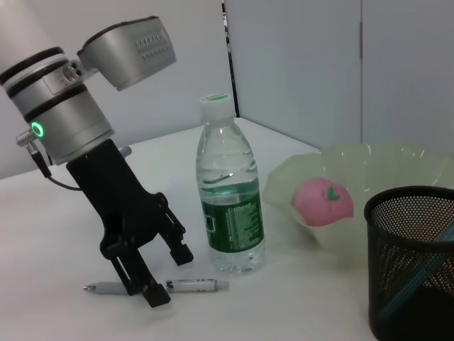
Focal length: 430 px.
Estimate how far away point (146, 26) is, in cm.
33.5
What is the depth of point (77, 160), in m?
0.356
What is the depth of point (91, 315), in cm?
41.2
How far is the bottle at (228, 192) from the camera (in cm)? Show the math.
True span: about 17.9 cm
Endpoints: (217, 94), (238, 272)
Span in pixels = sqrt((238 - 217)^2 + (272 - 94)^2) = 179 px
Depth = focal length * true span / span in pixels = 430 * 17.9 / 179 = 43.0 cm
